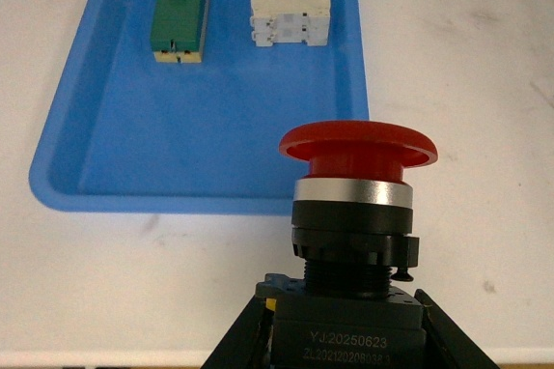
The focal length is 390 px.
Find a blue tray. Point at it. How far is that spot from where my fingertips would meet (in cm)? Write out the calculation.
Where the fingertips would meet: at (333, 288), depth: about 10.2 cm
Blue tray: at (144, 135), depth: about 33.7 cm
Forward = object depth - fingertip depth = 33.7 - 10.2 = 23.5 cm
Right of the fingertips: about -14.6 cm
Down from the fingertips: about -8.4 cm
Distance = sqrt(forward^2 + right^2 + down^2) = sqrt(23.5^2 + (-14.6)^2 + (-8.4)^2) = 28.9 cm
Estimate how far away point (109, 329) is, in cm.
27.1
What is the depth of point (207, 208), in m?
0.281
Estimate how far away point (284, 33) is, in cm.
37.8
